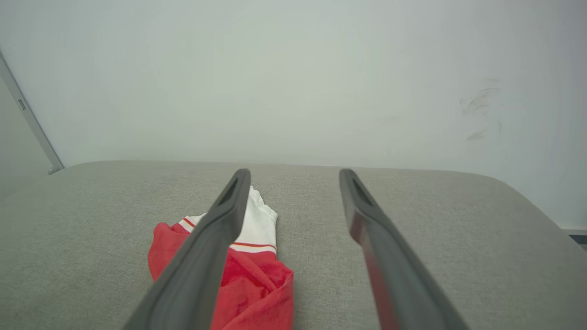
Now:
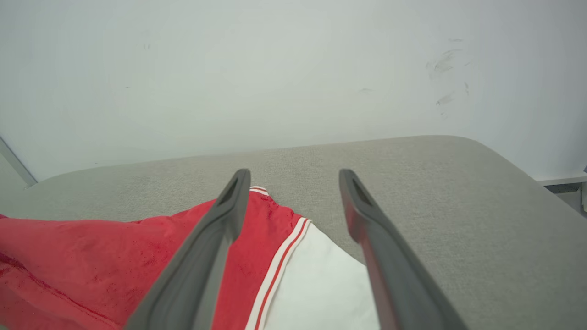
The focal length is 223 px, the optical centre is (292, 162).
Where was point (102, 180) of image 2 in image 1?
[130, 175]
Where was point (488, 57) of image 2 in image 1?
[525, 100]
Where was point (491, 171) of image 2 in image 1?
[523, 220]
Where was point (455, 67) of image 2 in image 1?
[490, 105]
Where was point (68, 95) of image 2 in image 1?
[107, 87]
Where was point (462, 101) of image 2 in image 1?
[494, 140]
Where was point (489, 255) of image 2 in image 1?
[520, 310]
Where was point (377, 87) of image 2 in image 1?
[409, 116]
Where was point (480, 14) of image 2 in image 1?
[522, 57]
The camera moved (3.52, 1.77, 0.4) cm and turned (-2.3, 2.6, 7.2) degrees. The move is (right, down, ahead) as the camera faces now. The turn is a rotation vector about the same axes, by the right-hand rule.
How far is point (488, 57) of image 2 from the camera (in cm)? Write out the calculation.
Same point in image 1: (525, 100)
Lens distortion: too large to triangulate
Depth ≈ 51.8 cm
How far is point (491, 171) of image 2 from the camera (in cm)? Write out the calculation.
Same point in image 1: (523, 220)
Lens distortion: too large to triangulate
Depth ≈ 34.1 cm
